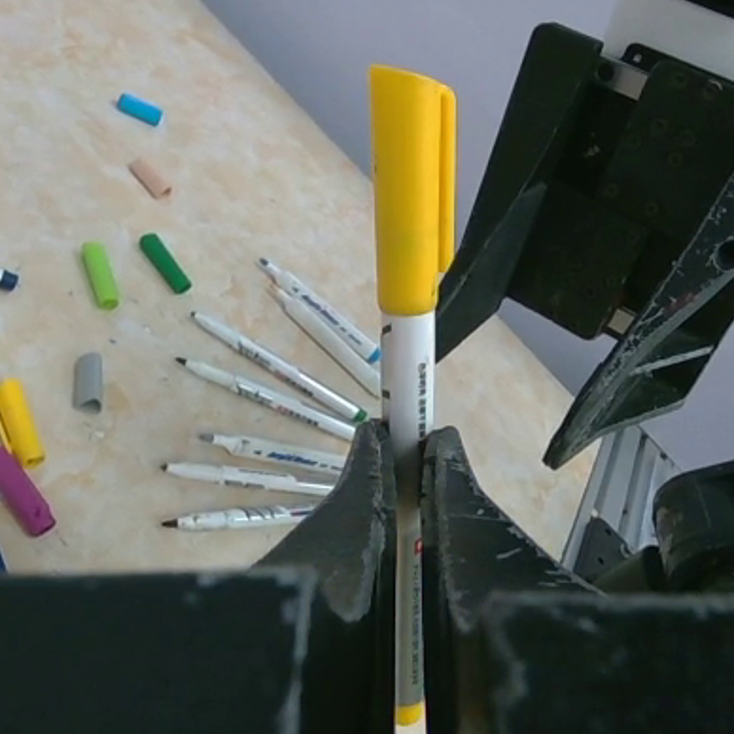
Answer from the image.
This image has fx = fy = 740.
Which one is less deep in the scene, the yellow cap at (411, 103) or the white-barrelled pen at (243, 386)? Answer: Going with the yellow cap.
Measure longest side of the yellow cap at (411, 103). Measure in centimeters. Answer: It comes to about 4.0 cm.
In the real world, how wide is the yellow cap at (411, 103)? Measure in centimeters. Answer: Around 1.4 cm across.
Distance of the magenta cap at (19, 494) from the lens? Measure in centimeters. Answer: 30.6 cm.
